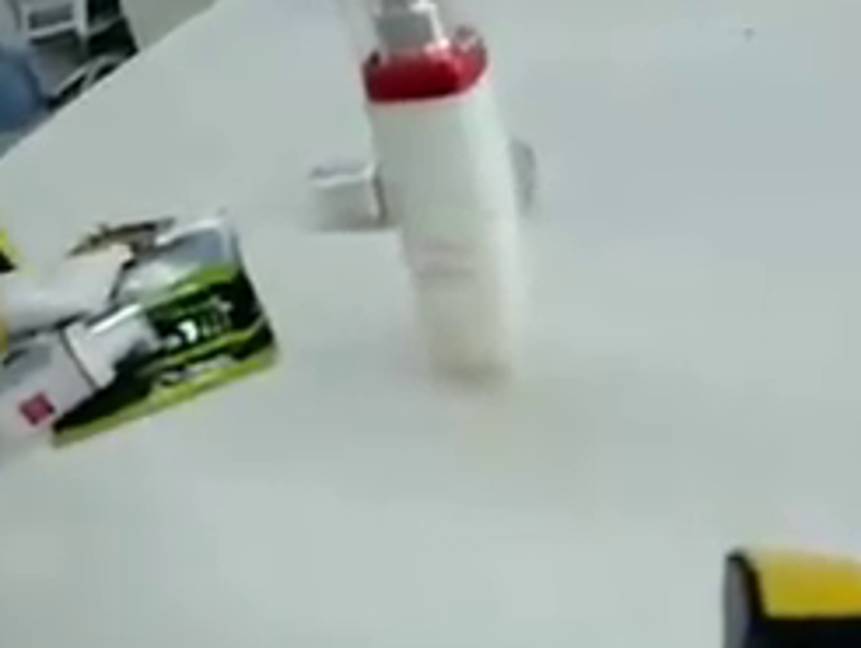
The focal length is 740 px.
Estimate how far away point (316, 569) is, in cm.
22.9
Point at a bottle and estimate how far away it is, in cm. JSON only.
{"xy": [432, 99], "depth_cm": 22.3}
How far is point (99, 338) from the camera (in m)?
0.33
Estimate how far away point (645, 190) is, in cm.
35.3
